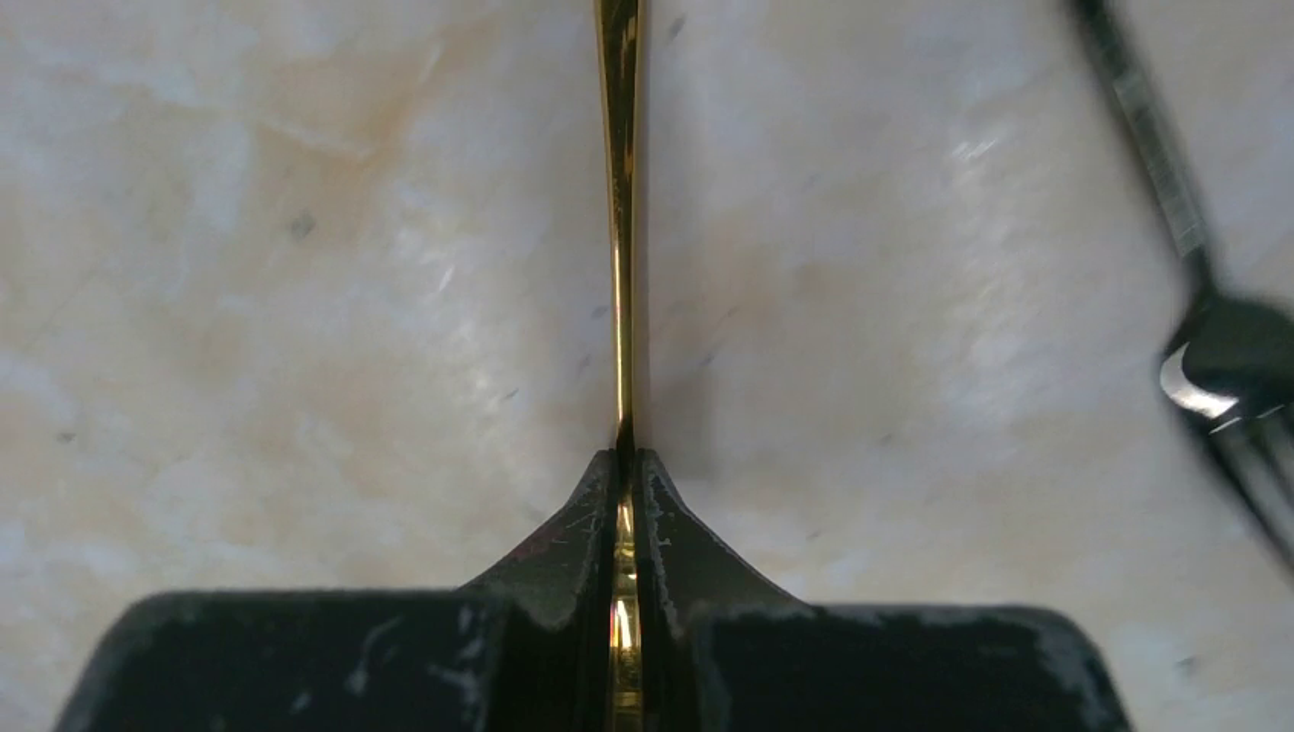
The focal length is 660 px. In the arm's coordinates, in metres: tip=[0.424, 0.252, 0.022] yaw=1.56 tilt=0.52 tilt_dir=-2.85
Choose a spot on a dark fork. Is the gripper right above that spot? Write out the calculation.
Dark fork: at (1229, 354)
Going straight down, the gripper lands at: (630, 458)
Error right in the picture ≈ 0.112 m
Error up in the picture ≈ 0.034 m
Picture right, in the arm's axes = (cos(yaw), sin(yaw)) = (cos(1.56), sin(1.56)) = (0.011, 1.000)
Picture up, in the arm's axes = (-sin(yaw), cos(yaw)) = (-1.000, 0.011)
Move = error right * picture right + error up * picture up = 0.112 * (0.011, 1.000) + 0.034 * (-1.000, 0.011) = (-0.033, 0.112) m
New position = tip + move = (0.424, 0.252) + (-0.033, 0.112) = (0.391, 0.364) m
Length of the move = sqrt((-0.033)^2 + 0.112^2) = 0.117 m
Lined up (within 0.02 m)? 0.117 >= 0.02, so no
